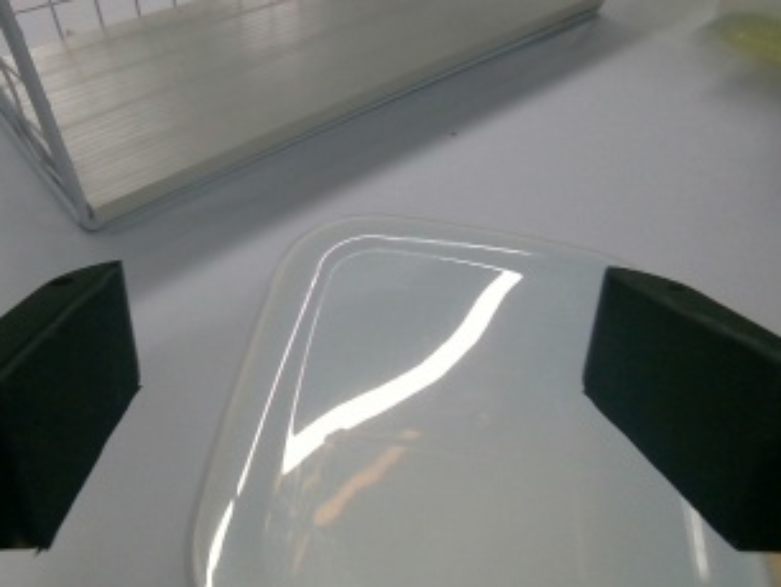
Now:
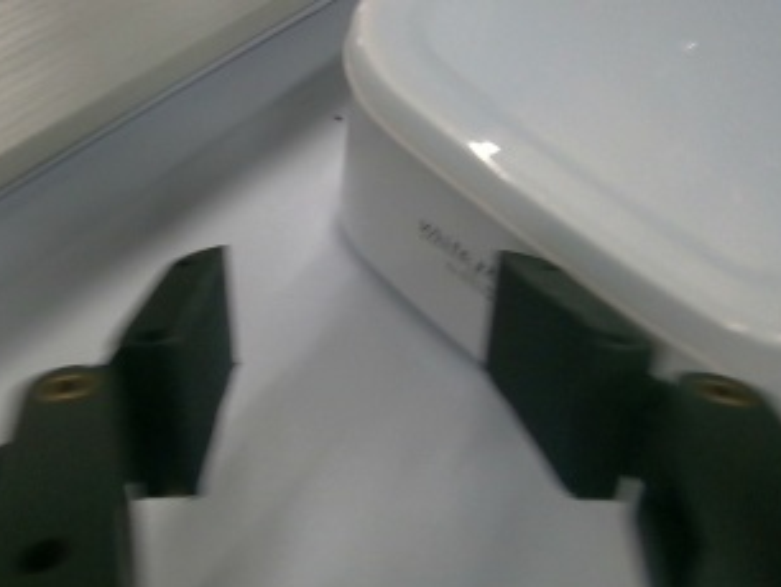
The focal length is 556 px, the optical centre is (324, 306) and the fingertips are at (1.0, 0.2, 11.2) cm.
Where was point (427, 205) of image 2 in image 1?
[516, 143]
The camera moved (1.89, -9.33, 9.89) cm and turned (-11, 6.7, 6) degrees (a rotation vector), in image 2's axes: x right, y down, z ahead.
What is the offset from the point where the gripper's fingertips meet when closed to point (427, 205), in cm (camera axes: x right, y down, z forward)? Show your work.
Same point in image 1: (516, 143)
Lens distortion: small
Without the rotation = (516, 143) rotated by (11, -6.7, -6) degrees = (434, 9)
Disparity in y = 9 - 205 = -196 px
Pixels from centre = 9 - 306 = -297 px
Depth = (focal length * move down - pixels from centre * move ahead) / disparity = (556 * (-9.33) - (-297) * 9.89) / (-196) = (-5187.48 - (-2937.33)) / (-196) = -2250.15 / (-196) = 11.5 cm
Right of the camera = (x - centre x) * depth / focal length = (427 - 324) * 11.5 / 556 = 2.1 cm
Down from the camera = (y - centre y) * depth / focal length = (205 - 306) * 11.5 / 556 = -2.1 cm
Offset = (right, down, depth) - fingertips = (2.1, -2.1, 11.5) - (1.0, 0.2, 11.2) = (1.1, -2.3, 0.3) cm
Between the fingers? no
